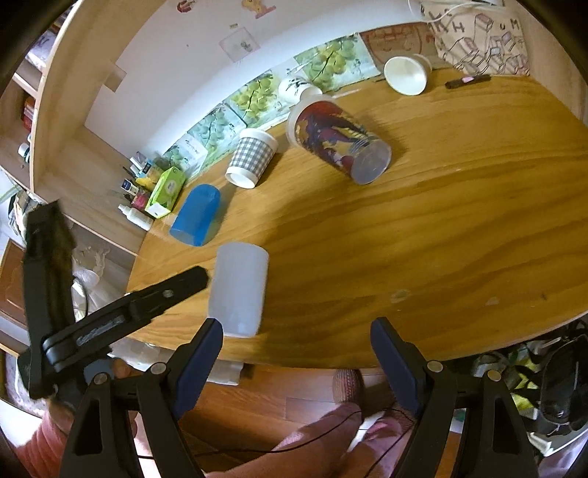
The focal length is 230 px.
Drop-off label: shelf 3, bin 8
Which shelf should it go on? shelf 3
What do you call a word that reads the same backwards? a palindrome
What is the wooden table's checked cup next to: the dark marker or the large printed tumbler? the large printed tumbler
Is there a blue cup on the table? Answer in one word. Yes
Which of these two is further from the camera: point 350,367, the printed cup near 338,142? printed cup near 338,142
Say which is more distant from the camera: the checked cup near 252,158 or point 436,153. checked cup near 252,158
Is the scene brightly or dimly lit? brightly lit
